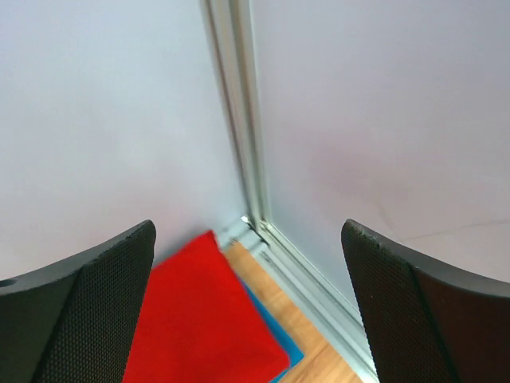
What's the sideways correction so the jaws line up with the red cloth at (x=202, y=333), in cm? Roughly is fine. About 6 centimetres left, I think.
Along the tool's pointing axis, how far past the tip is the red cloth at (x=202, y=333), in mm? Approx. 32 millimetres.
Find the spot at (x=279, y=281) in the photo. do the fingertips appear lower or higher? The fingertips are higher in the photo.
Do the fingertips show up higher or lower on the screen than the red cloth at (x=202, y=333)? The fingertips are higher in the picture.
